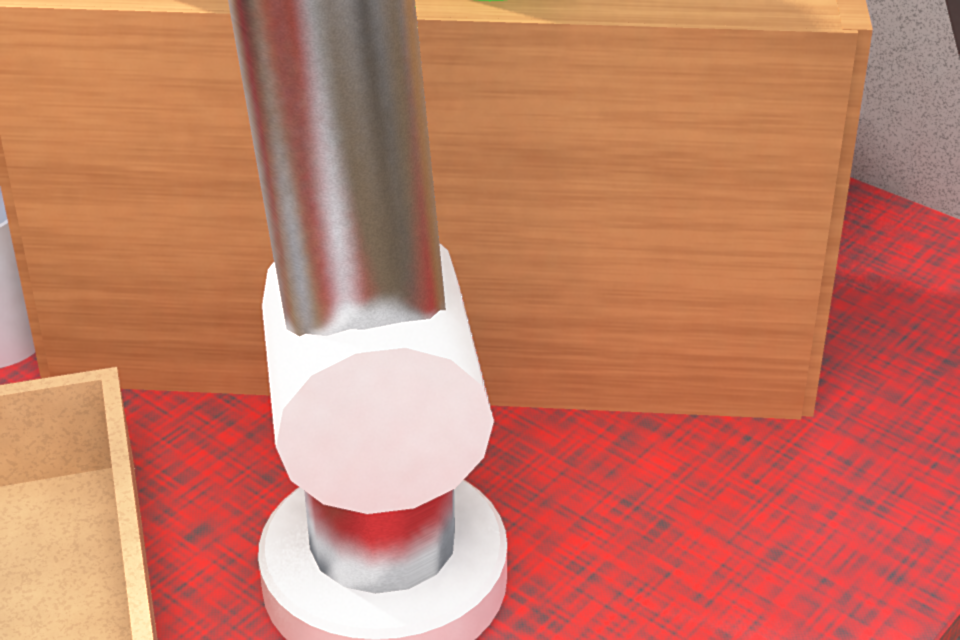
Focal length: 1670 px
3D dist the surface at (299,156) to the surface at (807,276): 16 inches.
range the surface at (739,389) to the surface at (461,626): 11 inches.
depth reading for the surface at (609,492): 41 inches.
